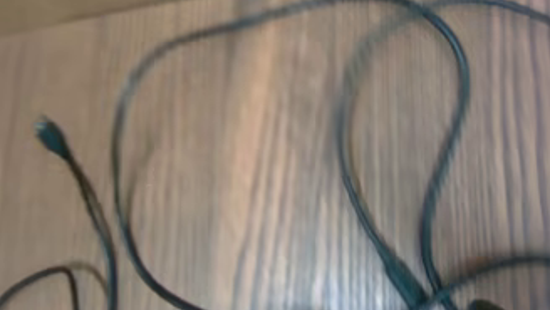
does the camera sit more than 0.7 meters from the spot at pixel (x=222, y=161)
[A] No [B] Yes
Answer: [A]
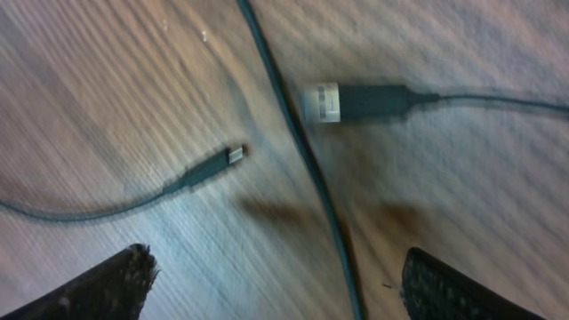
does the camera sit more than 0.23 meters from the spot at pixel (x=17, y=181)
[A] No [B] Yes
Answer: [A]
